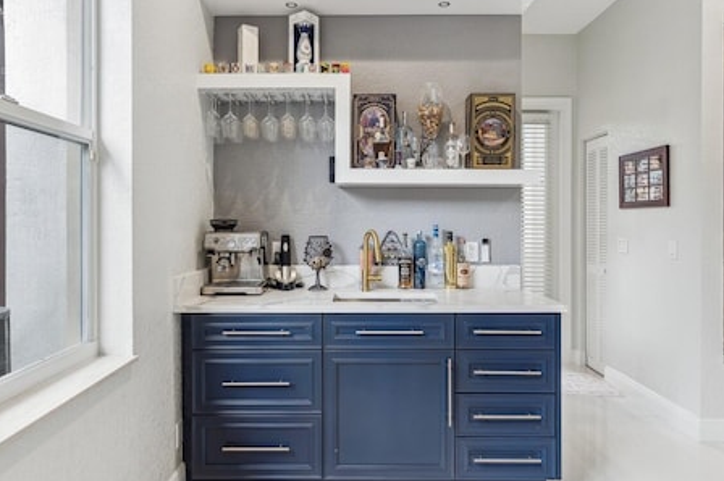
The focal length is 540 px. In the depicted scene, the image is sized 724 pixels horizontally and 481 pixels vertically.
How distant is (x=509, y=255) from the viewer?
3.20m

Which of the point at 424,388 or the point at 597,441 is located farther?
the point at 597,441

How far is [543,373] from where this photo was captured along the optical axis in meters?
2.57

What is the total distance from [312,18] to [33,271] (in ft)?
6.74

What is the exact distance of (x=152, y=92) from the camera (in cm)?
212

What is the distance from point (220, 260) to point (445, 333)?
3.99 ft

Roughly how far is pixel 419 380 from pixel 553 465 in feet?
2.36

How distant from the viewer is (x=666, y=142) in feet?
11.9

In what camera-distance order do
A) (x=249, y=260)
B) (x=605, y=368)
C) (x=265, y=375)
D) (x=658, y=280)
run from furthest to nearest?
(x=605, y=368) → (x=658, y=280) → (x=249, y=260) → (x=265, y=375)

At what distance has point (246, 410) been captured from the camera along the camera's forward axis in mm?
2529

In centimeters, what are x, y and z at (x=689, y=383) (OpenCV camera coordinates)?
(197, 86, 342)

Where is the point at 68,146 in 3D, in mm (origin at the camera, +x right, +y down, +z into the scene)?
(-990, -319, 1754)

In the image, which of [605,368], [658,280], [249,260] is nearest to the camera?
[249,260]

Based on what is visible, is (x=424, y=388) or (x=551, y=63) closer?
(x=424, y=388)

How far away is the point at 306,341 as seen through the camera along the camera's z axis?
252cm

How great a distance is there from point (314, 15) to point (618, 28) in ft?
8.47

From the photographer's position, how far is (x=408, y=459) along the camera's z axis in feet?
8.40

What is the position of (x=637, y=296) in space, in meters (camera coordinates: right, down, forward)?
(2.00, 0.40, 4.07)

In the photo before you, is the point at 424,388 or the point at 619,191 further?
the point at 619,191

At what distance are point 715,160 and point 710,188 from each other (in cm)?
17

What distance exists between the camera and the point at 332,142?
3084 millimetres

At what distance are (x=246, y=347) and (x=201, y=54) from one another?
156 cm

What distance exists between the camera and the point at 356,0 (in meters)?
2.83
